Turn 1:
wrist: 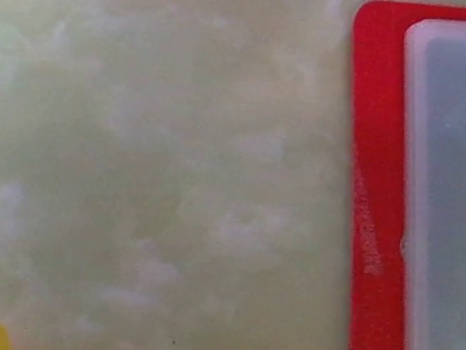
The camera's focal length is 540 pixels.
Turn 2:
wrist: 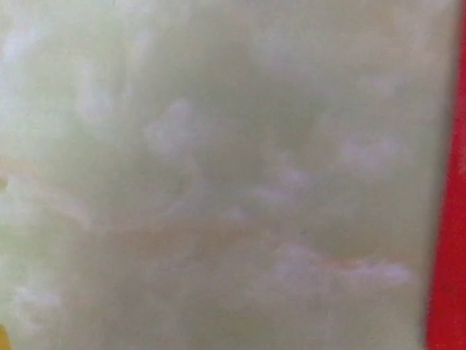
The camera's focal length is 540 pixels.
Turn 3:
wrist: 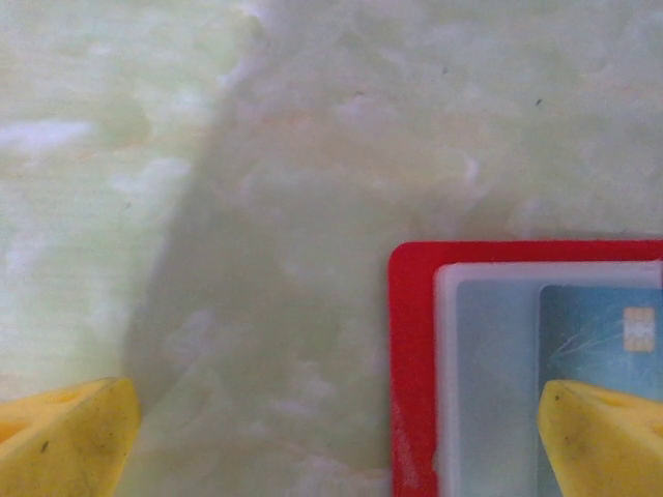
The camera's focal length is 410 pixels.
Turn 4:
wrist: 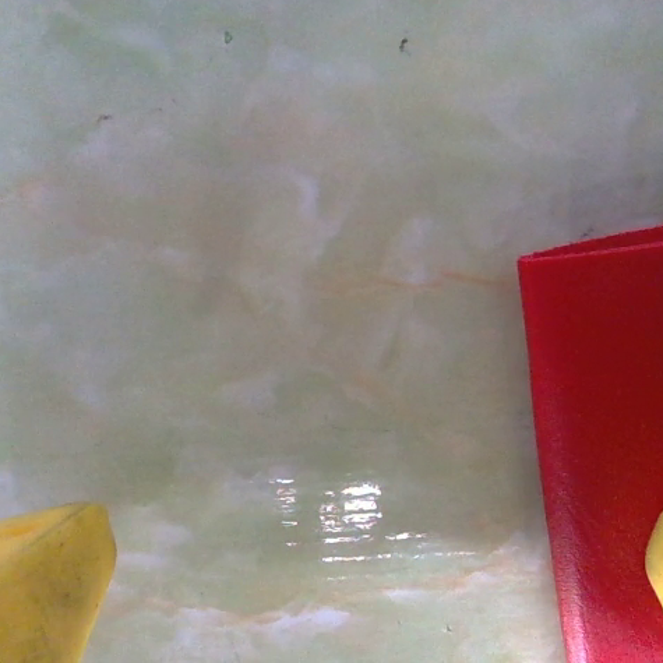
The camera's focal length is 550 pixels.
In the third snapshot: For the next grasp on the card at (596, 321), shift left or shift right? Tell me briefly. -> Right, I think.
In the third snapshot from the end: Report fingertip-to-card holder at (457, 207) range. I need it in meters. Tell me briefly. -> About 0.07 m.
